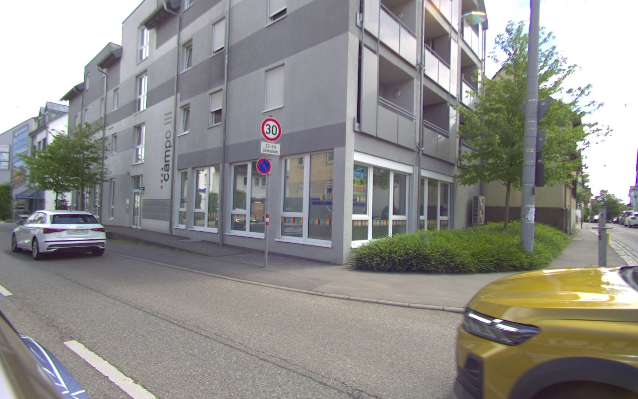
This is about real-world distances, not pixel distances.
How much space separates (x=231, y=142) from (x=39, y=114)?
4302cm

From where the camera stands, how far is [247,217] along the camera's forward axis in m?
11.7

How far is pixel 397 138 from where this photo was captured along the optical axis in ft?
34.6

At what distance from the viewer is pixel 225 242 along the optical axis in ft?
40.4

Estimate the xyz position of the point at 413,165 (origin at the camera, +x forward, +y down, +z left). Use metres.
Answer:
(11.63, -1.12, -3.49)

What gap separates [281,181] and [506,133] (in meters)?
8.15

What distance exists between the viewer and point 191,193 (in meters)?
14.5

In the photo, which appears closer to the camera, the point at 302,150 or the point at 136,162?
the point at 302,150

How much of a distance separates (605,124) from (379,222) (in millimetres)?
7725

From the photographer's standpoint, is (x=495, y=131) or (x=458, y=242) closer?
(x=458, y=242)

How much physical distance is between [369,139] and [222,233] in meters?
6.54

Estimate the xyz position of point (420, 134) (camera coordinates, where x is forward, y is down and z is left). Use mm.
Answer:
(11761, -2201, -3776)

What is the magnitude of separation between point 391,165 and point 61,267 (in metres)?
9.55

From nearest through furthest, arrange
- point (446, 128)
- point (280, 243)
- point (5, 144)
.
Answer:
1. point (280, 243)
2. point (446, 128)
3. point (5, 144)

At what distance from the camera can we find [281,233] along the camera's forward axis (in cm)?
1056

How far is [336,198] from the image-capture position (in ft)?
29.0

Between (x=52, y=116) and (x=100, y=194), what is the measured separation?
2304 centimetres

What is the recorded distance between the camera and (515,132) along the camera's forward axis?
38.6 feet

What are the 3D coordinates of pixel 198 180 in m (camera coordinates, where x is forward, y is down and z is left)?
(14.72, -0.77, 5.15)

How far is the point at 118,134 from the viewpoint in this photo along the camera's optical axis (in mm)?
21186

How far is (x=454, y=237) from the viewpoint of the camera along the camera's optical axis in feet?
30.1

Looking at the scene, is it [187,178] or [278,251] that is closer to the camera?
[278,251]

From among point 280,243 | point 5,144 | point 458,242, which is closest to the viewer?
point 458,242
